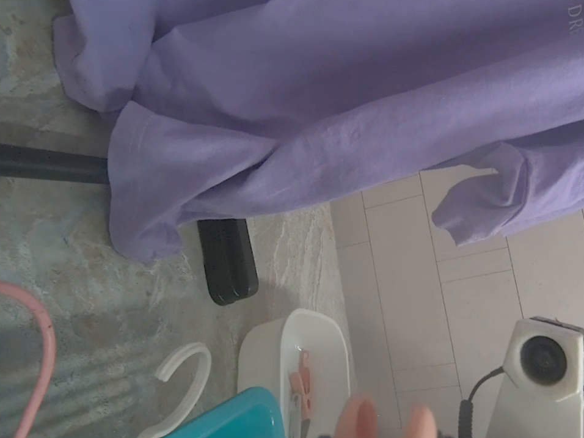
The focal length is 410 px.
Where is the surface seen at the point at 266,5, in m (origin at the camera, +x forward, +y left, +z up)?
(0.317, 0.016, 0.149)

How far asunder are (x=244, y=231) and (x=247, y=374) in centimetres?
13.6

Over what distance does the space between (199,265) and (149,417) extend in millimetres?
132

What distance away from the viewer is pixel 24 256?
31.2 cm

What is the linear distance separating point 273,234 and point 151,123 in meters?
0.263

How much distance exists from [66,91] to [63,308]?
0.151 meters

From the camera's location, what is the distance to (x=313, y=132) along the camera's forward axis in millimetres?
310

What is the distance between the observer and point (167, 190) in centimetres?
33.1

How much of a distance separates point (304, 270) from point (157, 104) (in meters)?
0.309

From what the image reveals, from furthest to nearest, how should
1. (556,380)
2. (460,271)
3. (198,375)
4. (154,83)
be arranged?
(460,271)
(154,83)
(198,375)
(556,380)

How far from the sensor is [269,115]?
14.23 inches

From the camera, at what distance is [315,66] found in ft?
1.126

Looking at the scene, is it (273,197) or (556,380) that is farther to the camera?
(273,197)

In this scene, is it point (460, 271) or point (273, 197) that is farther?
point (460, 271)

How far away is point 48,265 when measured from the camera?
0.322m

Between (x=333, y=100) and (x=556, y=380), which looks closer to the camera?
(x=556, y=380)

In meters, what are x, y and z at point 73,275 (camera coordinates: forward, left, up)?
(0.334, 0.148, -0.037)

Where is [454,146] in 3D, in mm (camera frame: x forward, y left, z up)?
(283, -120, 50)

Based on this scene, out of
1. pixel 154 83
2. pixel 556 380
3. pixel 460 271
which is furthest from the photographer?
pixel 460 271

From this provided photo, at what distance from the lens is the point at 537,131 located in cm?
26.3

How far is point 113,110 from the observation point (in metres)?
0.361

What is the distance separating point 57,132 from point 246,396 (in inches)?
8.93

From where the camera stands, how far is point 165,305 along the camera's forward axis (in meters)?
0.395
